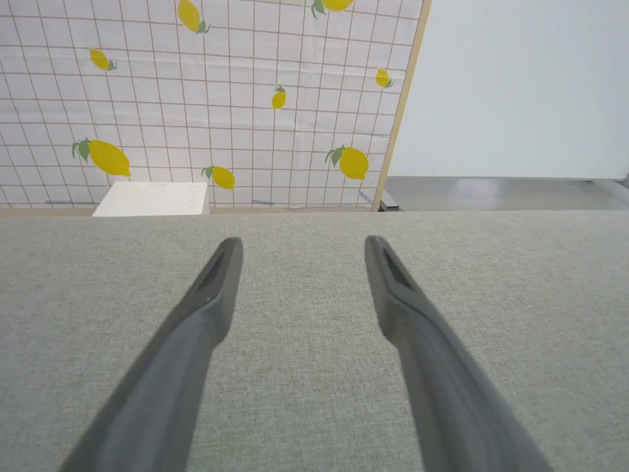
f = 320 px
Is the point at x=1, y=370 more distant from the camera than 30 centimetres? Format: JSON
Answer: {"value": false}
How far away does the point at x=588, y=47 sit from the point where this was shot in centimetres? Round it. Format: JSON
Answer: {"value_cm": 98}
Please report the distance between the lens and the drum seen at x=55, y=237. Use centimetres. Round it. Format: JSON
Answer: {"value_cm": null}
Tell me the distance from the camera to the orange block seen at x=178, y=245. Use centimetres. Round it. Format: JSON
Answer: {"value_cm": null}
